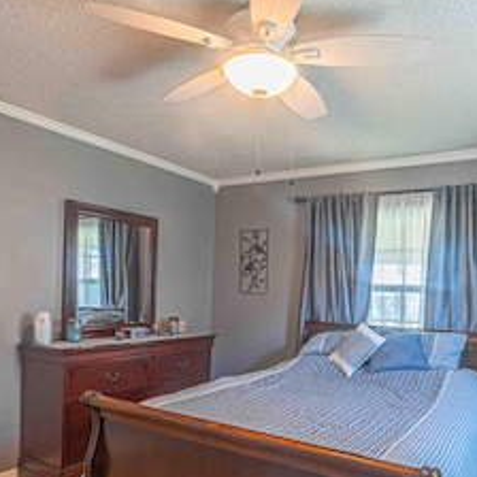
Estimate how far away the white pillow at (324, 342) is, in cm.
379.0
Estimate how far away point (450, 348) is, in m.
3.402
